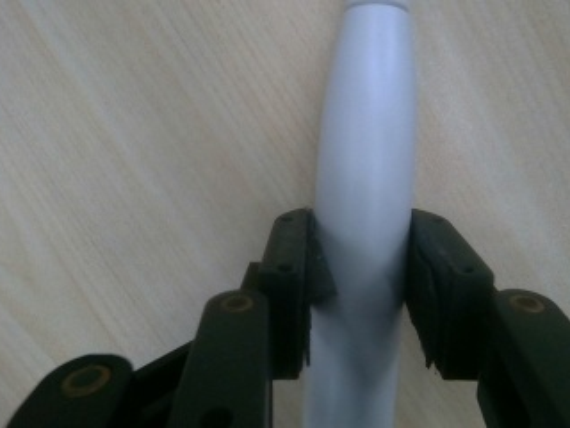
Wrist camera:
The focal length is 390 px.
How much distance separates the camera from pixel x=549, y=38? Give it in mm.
105 mm
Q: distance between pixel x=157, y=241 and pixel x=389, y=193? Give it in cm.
7.8 cm
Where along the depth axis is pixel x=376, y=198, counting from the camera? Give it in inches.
3.3 in
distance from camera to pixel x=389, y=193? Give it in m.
0.083 m
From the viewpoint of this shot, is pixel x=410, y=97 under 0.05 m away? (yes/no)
no
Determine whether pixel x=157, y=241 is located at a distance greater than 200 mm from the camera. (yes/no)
no
